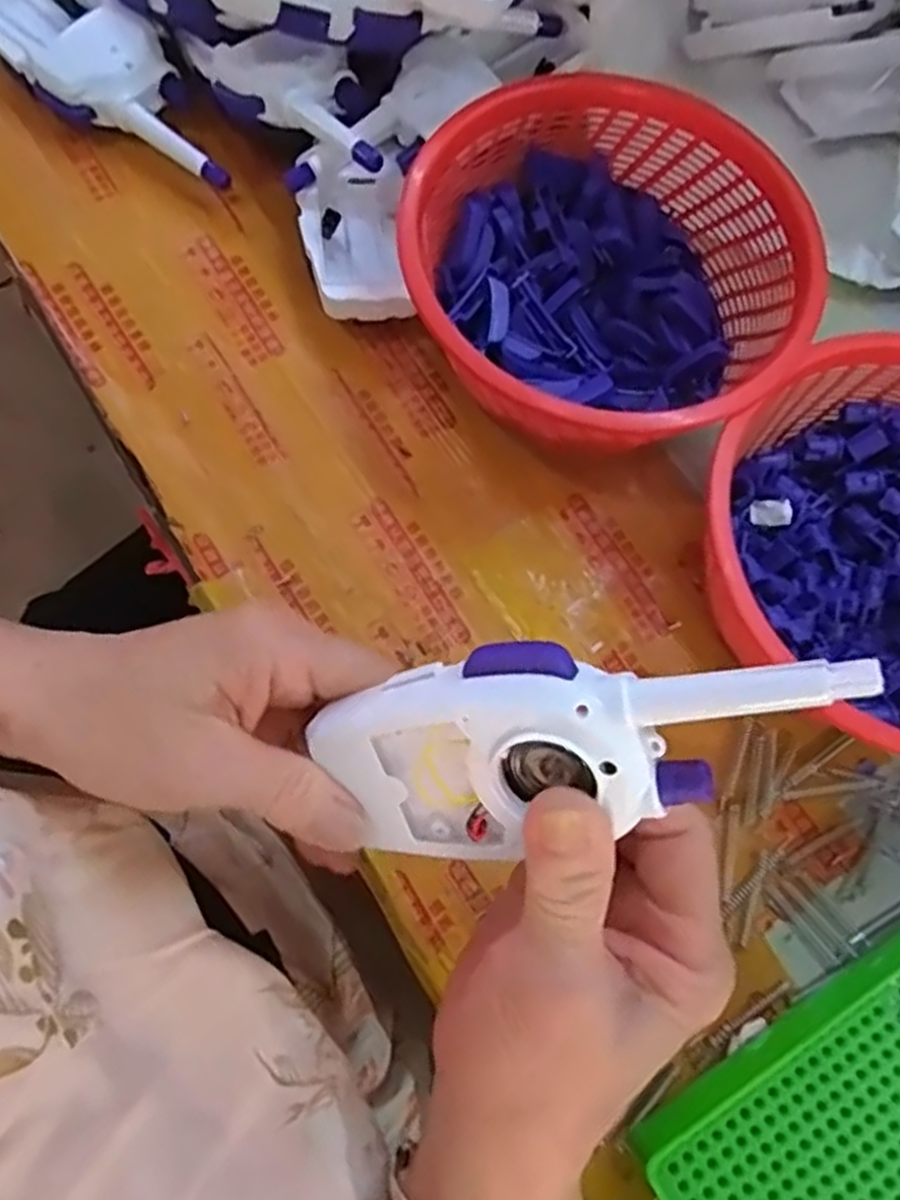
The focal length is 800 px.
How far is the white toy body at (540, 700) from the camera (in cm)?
23.1
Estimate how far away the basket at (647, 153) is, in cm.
37.4
